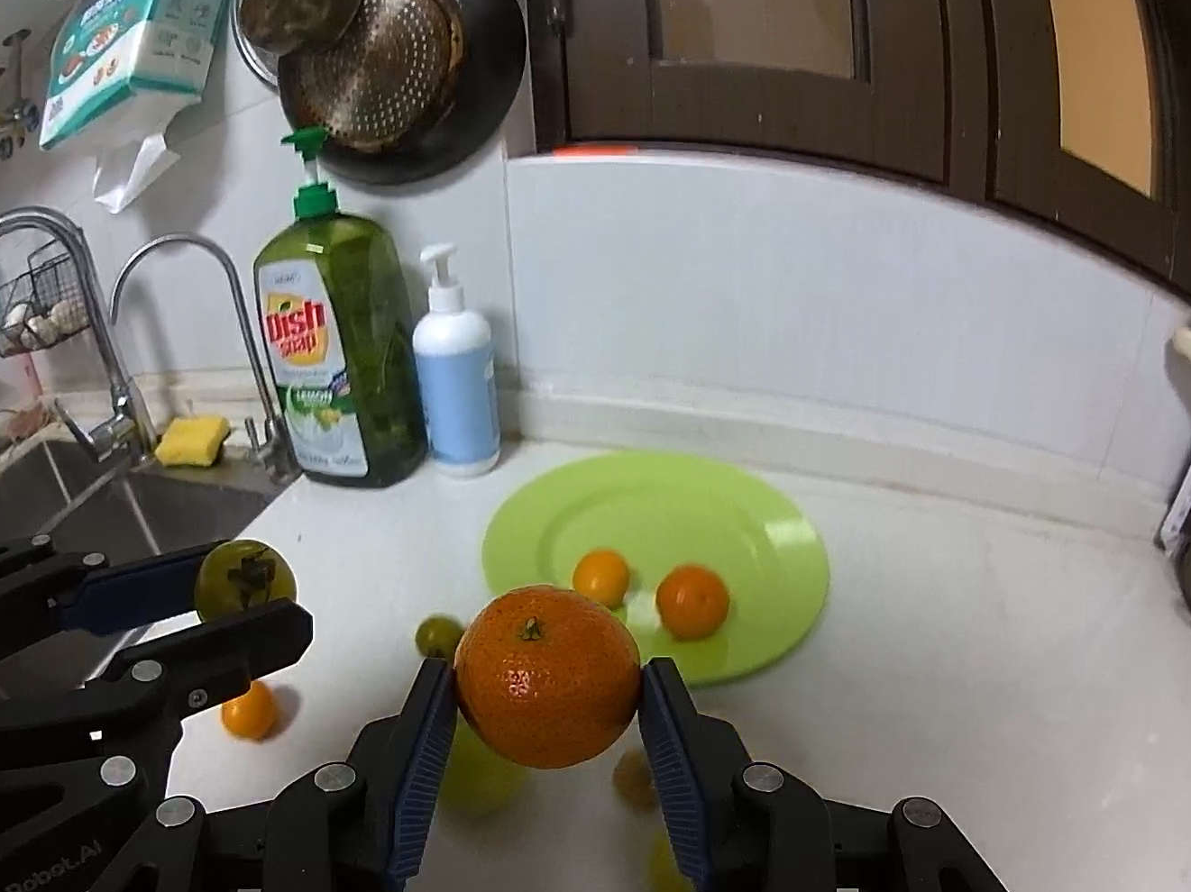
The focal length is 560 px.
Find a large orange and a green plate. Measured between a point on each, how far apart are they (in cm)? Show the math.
Large orange: pixel (546, 669), depth ≈ 10.6 cm
Green plate: pixel (666, 510), depth ≈ 39.8 cm
Offset in the image plane ≈ 9.5 cm
Depth offset = 39.8 - 10.6 = 29.2 cm
Total distance = sqrt(offset in the image plane^2 + depth offset^2) = sqrt(9.5^2 + 29.2^2) = 30.7 cm
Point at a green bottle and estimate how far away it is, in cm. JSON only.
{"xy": [331, 291], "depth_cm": 34.5}
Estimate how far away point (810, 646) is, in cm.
29.5
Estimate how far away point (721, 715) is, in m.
0.264
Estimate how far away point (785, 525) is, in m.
0.358
